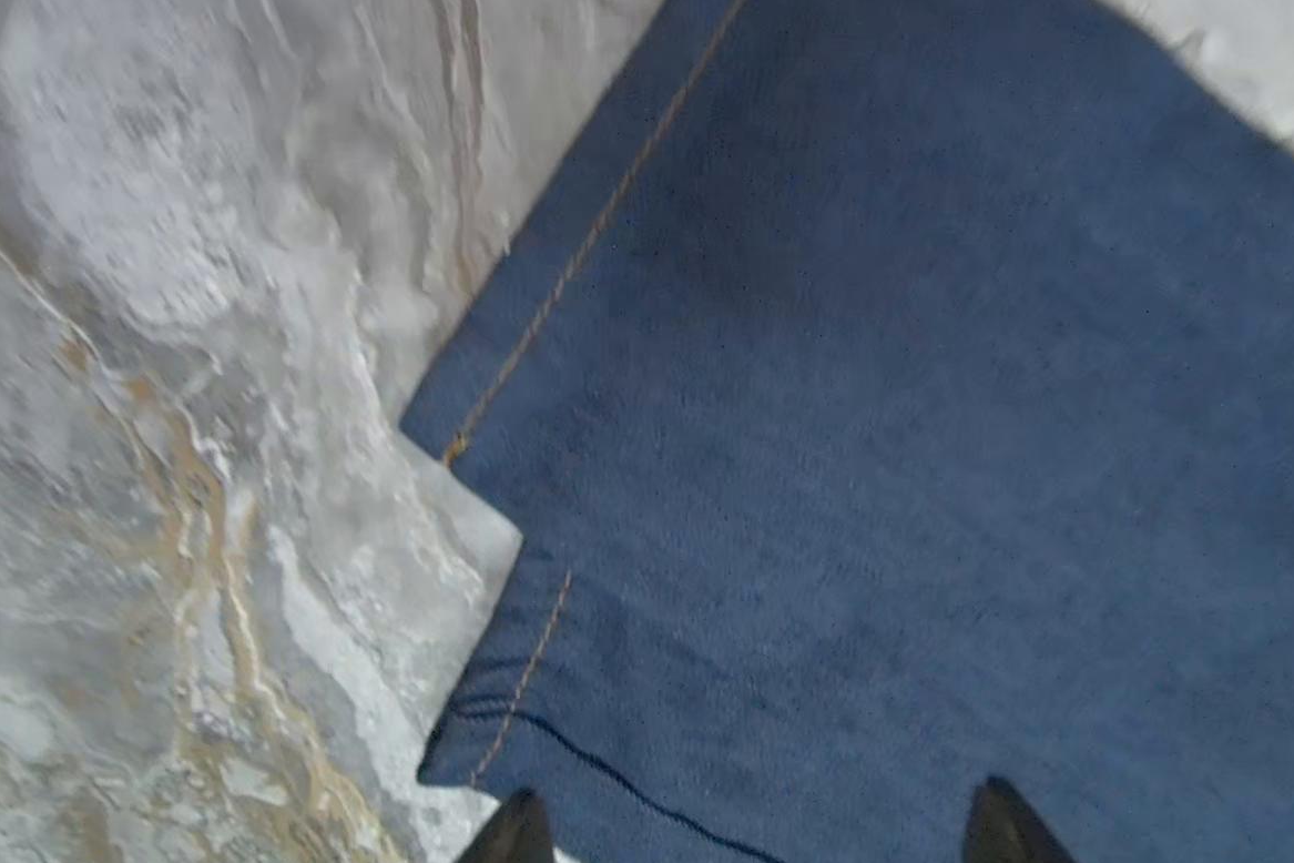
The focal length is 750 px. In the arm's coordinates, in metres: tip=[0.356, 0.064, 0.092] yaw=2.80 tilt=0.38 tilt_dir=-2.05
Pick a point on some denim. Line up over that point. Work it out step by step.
Denim: at (988, 437)
Going straight down, the gripper lands at: (728, 601)
Error right in the picture ≈ 0.061 m
Error up in the picture ≈ 0.035 m
Picture right, in the arm's axes = (cos(yaw), sin(yaw)) = (cos(2.80), sin(2.80)) = (-0.942, 0.335)
Picture up, in the arm's axes = (-sin(yaw), cos(yaw)) = (-0.335, -0.942)
Move = error right × picture right + error up × picture up = 0.061 × (-0.942, 0.335) + 0.035 × (-0.335, -0.942) = (-0.069, -0.013) m
New position = tip + move = (0.356, 0.064) + (-0.069, -0.013) = (0.287, 0.051) m
Length of the move = √((-0.069)² + (-0.013)²) = 0.070 m
Lined up before moving (within 0.02 m)? 0.070 ≥ 0.02, so no
